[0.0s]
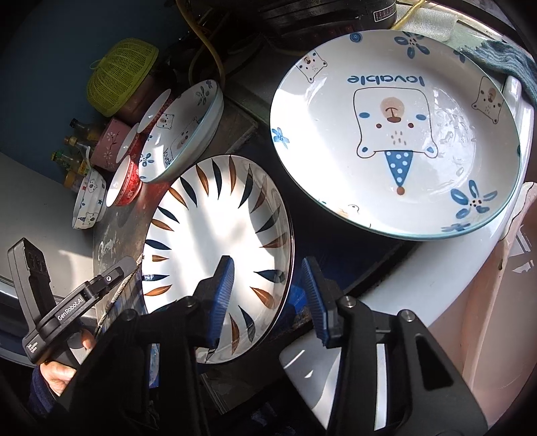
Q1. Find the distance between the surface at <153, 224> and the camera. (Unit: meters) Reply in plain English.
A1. The surface at <153, 224> appears at a camera distance of 0.231 meters.

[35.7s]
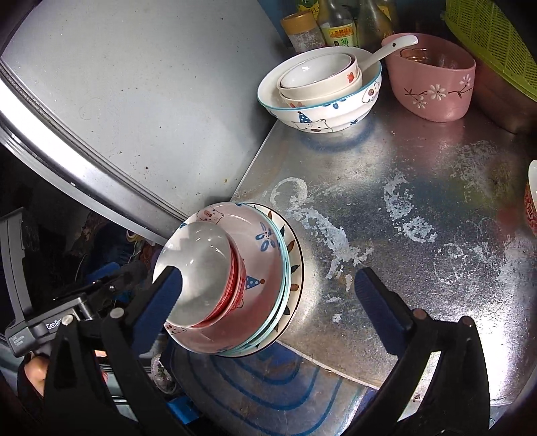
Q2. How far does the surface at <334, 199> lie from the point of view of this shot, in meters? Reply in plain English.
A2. From the lens, the surface at <334, 199> is about 0.249 meters away.

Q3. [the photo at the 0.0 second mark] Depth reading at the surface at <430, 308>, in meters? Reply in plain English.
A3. The distance between the lens and the surface at <430, 308> is 0.086 meters.

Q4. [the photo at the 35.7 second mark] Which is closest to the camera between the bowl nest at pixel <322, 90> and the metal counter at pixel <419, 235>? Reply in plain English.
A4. Depth-wise, of the bowl nest at pixel <322, 90> and the metal counter at pixel <419, 235>, the nearer is the metal counter.

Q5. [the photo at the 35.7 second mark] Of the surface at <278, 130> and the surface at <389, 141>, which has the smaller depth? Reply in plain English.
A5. Between the surface at <278, 130> and the surface at <389, 141>, the one that comes first in depth is the surface at <389, 141>.

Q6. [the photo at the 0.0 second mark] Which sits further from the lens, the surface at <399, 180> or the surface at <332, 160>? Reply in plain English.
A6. Of the surface at <332, 160> and the surface at <399, 180>, the one farther from the camera is the surface at <332, 160>.

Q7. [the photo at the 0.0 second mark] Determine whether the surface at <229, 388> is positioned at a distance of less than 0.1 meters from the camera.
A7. no

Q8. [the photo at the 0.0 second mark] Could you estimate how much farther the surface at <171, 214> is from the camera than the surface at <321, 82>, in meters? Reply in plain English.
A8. The extra depth of the surface at <171, 214> over the surface at <321, 82> is 0.088 meters.

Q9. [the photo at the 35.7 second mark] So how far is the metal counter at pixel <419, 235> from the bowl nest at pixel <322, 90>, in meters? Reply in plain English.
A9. The actual distance between the metal counter at pixel <419, 235> and the bowl nest at pixel <322, 90> is close to 0.202 meters.

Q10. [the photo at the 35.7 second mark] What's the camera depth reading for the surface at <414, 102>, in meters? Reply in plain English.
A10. The camera depth at the surface at <414, 102> is 0.201 meters.

